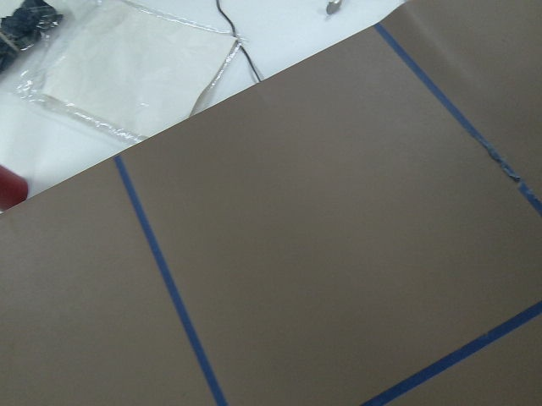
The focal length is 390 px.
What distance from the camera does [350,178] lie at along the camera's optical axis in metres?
0.471

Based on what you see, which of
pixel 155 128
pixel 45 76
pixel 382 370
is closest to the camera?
pixel 382 370

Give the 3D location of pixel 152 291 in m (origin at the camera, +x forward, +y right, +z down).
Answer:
(0.451, -0.137, 0.099)

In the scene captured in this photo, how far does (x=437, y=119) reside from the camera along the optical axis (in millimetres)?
486

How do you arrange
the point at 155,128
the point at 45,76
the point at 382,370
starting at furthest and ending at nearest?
1. the point at 45,76
2. the point at 155,128
3. the point at 382,370

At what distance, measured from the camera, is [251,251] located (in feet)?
1.489

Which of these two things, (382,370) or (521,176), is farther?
(521,176)

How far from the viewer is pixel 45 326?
451mm

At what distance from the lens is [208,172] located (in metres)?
0.496

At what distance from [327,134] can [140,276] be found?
0.285 m

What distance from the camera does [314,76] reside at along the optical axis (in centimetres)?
52.9

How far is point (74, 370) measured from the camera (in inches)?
16.92

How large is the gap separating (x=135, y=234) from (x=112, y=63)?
1.241ft

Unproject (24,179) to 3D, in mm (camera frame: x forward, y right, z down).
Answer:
(623, -392, -41)

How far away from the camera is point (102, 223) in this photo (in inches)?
19.23

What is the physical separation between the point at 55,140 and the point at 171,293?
15.02 inches

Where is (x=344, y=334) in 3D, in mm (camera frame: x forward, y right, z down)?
(411, 76, 135)

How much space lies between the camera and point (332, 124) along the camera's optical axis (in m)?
0.501

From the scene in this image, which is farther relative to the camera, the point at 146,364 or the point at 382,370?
the point at 146,364

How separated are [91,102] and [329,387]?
58.1 centimetres

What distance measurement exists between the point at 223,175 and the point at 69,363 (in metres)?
0.274

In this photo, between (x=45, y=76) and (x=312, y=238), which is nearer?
(x=312, y=238)

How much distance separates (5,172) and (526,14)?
770 millimetres
